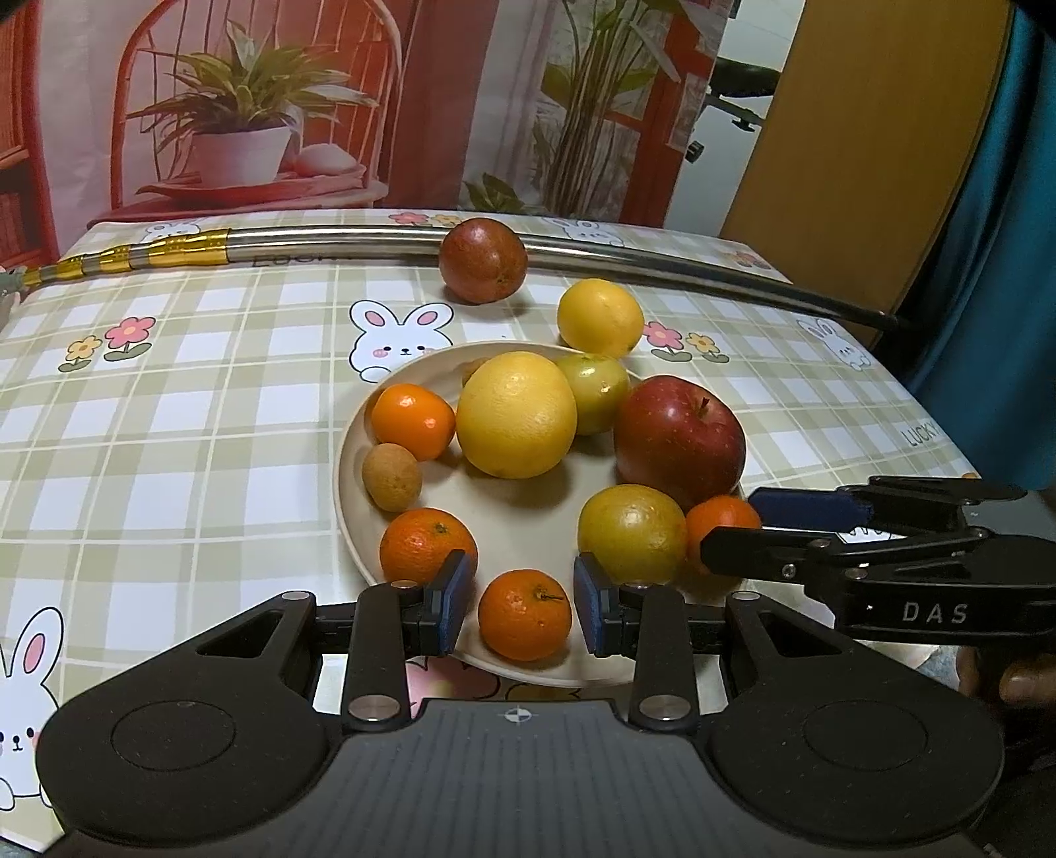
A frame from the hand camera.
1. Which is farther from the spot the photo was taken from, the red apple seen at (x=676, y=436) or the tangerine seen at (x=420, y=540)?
The red apple is deeper.
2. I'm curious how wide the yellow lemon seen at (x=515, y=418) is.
My estimate is 2.1 inches.
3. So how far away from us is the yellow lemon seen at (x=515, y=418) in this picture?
Maybe 8.1 inches.
